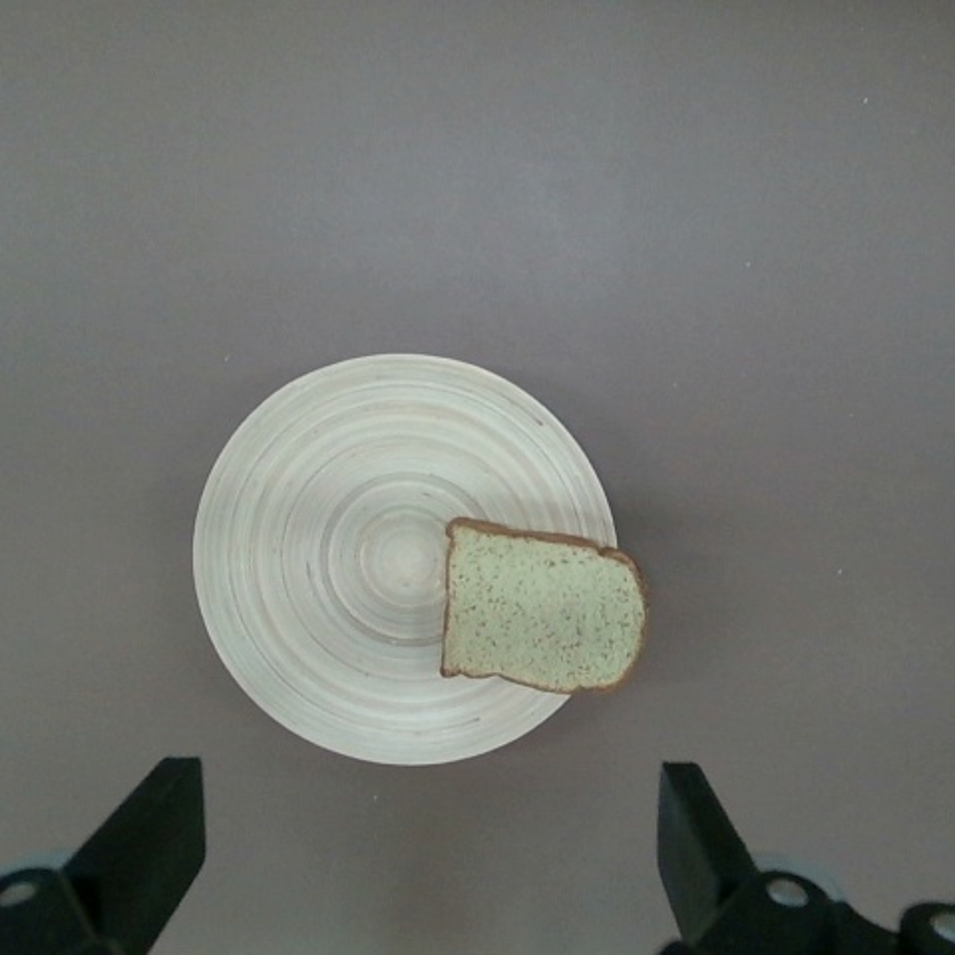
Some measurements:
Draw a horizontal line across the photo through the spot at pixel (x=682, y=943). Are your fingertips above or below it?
above
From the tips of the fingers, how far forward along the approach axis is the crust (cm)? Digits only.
38.4
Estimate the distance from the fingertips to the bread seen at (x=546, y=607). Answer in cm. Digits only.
37.0
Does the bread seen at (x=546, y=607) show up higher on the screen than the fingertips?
yes
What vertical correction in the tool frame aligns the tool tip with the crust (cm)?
0.3 up
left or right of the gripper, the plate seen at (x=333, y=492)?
left
